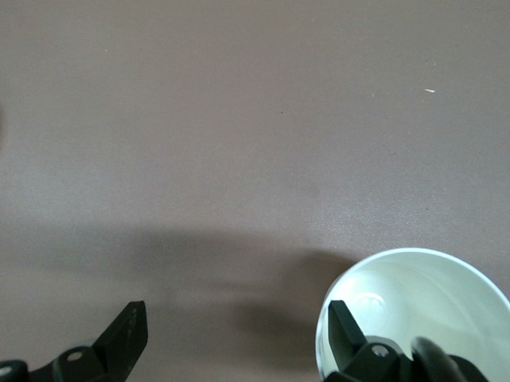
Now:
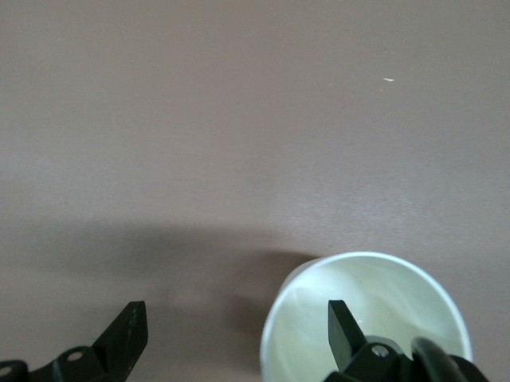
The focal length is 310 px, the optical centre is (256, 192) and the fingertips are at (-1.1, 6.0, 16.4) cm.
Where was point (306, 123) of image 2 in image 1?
[349, 133]
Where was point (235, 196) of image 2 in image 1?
[279, 204]
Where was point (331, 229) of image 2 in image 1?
[375, 237]
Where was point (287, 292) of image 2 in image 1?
[328, 299]
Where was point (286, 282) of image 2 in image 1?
[329, 290]
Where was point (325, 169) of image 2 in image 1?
[368, 179]
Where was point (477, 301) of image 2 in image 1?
out of view
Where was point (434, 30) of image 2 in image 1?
[475, 42]
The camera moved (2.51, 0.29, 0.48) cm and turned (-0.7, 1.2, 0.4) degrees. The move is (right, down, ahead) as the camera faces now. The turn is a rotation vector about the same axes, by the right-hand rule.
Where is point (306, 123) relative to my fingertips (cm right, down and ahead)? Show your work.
Match in image 1: (349, 133)
Lens distortion: small
With the camera's turn undone = (349, 133) rotated by (0.7, -1.2, -0.4) degrees = (342, 129)
Disparity in x = 342 - 306 = 36 px
Pixels from centre = 342 - 256 = 86 px
Depth = (focal length × move right - pixels from centre × move ahead) / disparity = (310 × 2.51 - 86 × 0.48) / 36 = (778.1 - 41.28) / 36 = 736.82 / 36 = 20.5 cm
Right of the camera = (x - centre x) × depth / focal length = (306 - 256) × 20.5 / 310 = 3.3 cm
Down from the camera = (y - centre y) × depth / focal length = (123 - 192) × 20.5 / 310 = -4.6 cm
From the fingertips = (right, down, depth) - fingertips = (3.3, -4.6, 20.5) - (-1.1, 6.0, 16.4) = (4.4, -10.6, 4.1) cm
If I closed now, would that point be between the fingertips? no
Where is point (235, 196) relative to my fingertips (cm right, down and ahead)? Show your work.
Match in image 1: (279, 204)
Lens distortion: small
With the camera's turn undone = (279, 204) rotated by (0.7, -1.2, -0.4) degrees = (273, 200)
Disparity in x = 273 - 235 = 38 px
Pixels from centre = 273 - 256 = 17 px
Depth = (focal length × move right - pixels from centre × move ahead) / disparity = (310 × 2.51 - 17 × 0.48) / 38 = (778.1 - 8.16) / 38 = 769.94 / 38 = 20.3 cm
Right of the camera = (x - centre x) × depth / focal length = (235 - 256) × 20.3 / 310 = -1.4 cm
Down from the camera = (y - centre y) × depth / focal length = (196 - 192) × 20.3 / 310 = 0.3 cm
From the fingertips = (right, down, depth) - fingertips = (-1.4, 0.3, 20.3) - (-1.1, 6.0, 16.4) = (-0.3, -5.7, 3.9) cm
If I closed now, would that point be between the fingertips? no
